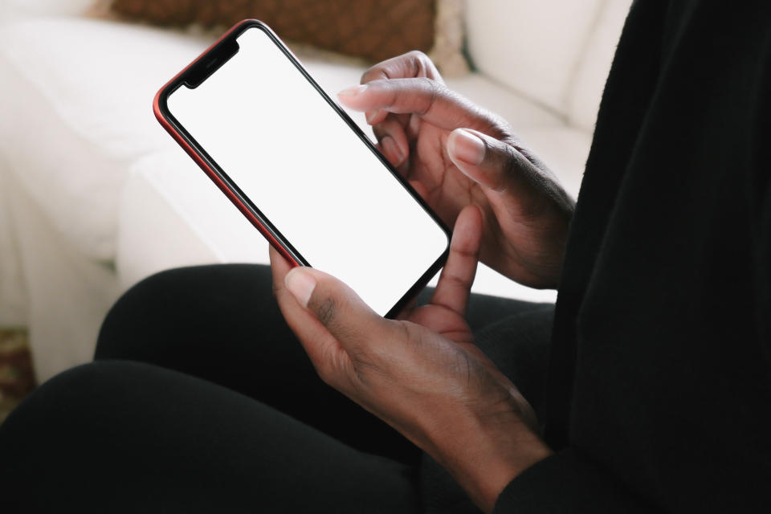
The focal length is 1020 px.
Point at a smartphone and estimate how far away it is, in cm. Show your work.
Position in the image: (303, 167)
Opposite edges: (194, 61), (423, 285)
Apparent span = √((423 − 194)² + (285 − 61)²) = 320 px
True span ≈ 14.2 cm
Distance = focal length × true span ÷ apparent span = 1020 × 14.2 ÷ 320 = 45.3 cm
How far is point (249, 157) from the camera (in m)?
0.440
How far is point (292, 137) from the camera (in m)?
0.452
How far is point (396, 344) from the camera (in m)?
0.381
